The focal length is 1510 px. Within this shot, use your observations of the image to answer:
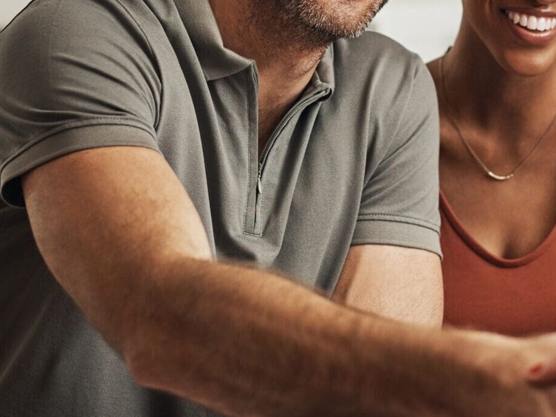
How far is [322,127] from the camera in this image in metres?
1.76

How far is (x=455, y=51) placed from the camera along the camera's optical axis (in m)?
2.09

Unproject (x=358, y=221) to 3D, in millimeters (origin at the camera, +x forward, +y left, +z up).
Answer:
(1749, -94, -15)

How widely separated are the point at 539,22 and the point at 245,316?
0.85 meters

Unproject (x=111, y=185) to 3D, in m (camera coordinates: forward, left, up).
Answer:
(1.37, 0.15, 0.02)

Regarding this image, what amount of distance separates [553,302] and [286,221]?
41 cm

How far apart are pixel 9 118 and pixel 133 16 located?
189 mm

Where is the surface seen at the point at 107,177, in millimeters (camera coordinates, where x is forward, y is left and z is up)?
(1377, 152, 29)

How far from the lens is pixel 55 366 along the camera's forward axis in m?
1.59

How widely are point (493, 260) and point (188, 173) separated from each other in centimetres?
50

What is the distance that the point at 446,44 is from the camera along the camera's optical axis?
3.06 meters

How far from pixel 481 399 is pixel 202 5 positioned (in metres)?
0.73

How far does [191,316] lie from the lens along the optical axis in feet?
4.04

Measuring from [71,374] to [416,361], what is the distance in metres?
0.56

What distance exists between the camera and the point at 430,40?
9.98 feet

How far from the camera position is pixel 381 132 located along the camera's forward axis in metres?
1.78

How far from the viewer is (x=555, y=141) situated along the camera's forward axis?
6.65 feet

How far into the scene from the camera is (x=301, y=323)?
3.87 feet
